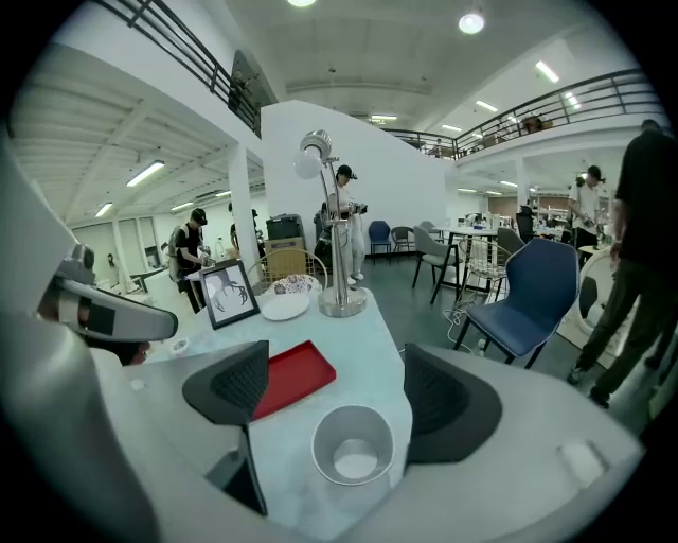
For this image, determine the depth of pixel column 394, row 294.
1.83 meters
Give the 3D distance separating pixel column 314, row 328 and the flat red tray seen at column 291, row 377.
0.14 meters
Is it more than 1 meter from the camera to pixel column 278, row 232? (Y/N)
Y
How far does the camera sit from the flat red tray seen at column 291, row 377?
0.25 meters
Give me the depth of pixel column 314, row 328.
0.38 meters
